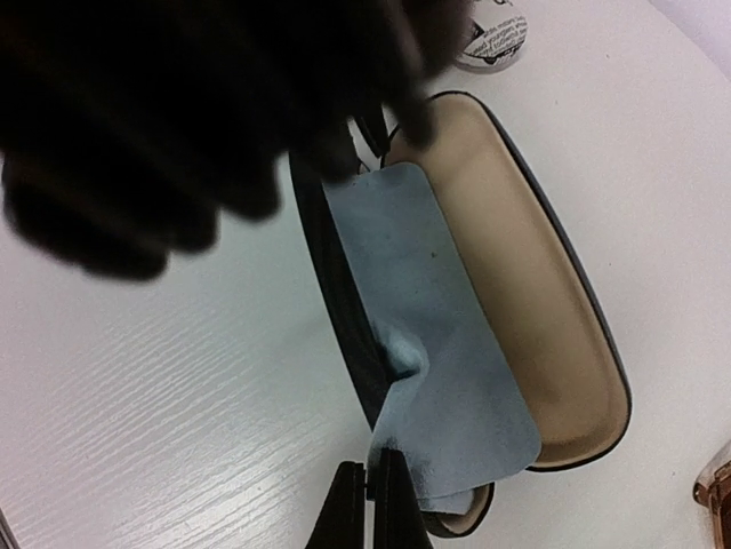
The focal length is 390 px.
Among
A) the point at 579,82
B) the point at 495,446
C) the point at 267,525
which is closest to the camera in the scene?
the point at 495,446

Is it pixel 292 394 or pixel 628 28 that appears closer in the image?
pixel 292 394

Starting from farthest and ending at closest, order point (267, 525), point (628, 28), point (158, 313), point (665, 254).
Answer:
point (628, 28) > point (665, 254) > point (158, 313) > point (267, 525)

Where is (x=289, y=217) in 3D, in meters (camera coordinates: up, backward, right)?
(0.027, -0.179, -0.032)

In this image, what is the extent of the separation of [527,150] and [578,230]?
5.3 centimetres

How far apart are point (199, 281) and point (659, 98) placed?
1.145 ft

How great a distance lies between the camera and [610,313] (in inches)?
6.73

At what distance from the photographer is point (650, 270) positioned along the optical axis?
179 millimetres

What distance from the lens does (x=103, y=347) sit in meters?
0.16

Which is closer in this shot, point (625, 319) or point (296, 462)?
point (296, 462)

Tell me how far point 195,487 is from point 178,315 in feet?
0.25

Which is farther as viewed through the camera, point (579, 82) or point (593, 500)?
point (579, 82)

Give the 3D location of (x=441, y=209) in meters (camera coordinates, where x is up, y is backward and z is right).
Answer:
(0.025, -0.146, 0.032)

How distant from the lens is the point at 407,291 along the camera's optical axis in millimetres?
128

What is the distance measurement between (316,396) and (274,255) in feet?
0.21

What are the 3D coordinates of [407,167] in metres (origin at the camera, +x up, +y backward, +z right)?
(0.041, -0.147, 0.019)

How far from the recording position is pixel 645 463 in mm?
147

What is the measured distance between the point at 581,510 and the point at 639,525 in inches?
1.69

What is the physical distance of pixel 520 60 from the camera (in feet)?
0.73

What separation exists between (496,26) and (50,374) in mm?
306

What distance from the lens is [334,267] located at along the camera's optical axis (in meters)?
0.12

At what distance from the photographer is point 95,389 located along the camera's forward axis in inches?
5.91

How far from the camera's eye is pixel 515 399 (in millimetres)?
122
